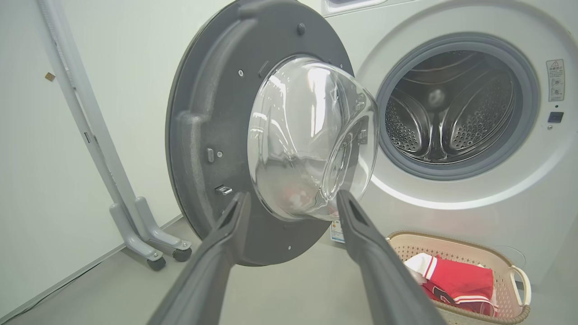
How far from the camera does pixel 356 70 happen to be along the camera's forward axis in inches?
21.52

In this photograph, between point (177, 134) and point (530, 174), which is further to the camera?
point (530, 174)

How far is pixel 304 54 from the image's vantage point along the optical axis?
0.292 metres

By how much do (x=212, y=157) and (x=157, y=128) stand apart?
1.995 feet

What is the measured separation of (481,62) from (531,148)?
21.6cm

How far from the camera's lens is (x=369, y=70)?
0.544 metres

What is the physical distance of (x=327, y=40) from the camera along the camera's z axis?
0.329m

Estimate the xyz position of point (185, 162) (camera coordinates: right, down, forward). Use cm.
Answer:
(-9.3, -1.1, 19.9)

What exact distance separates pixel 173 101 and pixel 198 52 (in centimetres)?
5.0

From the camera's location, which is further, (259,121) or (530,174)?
(530,174)

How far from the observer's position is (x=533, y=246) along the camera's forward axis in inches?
19.24

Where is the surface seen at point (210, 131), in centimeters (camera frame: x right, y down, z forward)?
(-7.4, -4.0, 20.7)

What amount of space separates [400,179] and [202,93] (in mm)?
567

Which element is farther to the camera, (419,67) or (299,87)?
(419,67)

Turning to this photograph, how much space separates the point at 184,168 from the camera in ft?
0.657

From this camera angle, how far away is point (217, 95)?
20.7 cm

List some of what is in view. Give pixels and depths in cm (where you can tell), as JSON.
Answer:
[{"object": "grey wheeled stand leg", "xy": [152, 234], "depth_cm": 68.8}, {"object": "bulging glass bowl", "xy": [306, 140]}]

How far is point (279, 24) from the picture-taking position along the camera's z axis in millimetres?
251
